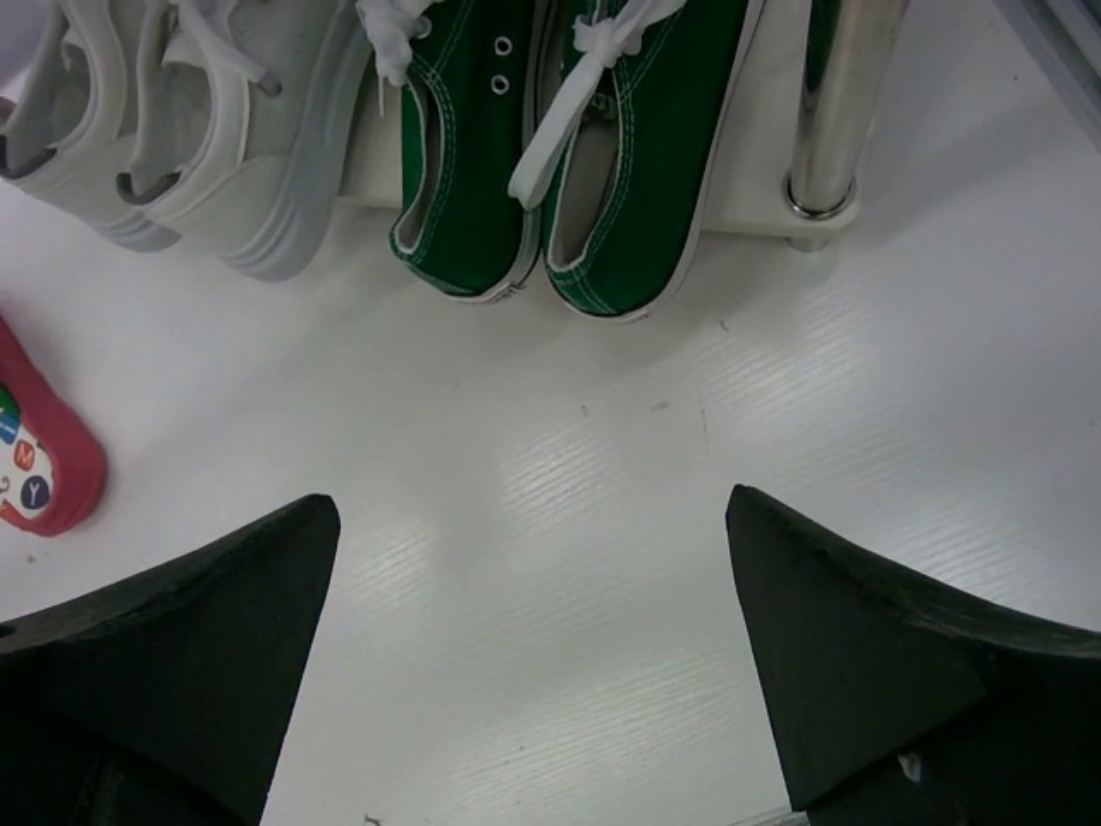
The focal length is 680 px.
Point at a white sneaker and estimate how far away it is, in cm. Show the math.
Position in the image: (246, 81)
Opposite edges: (139, 109), (344, 145)
Size in pixels = √((344 - 139)² + (145 - 109)²) = 208 px
Physical size ≈ 9.6 cm
Distance = focal length · physical size / size in pixels = 680 · 9.6 / 208 = 31.4 cm
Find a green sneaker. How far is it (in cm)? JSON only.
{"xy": [621, 154], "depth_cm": 27.4}
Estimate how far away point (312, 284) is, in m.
0.454
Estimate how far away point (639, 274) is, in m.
0.283
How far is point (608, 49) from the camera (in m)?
0.248
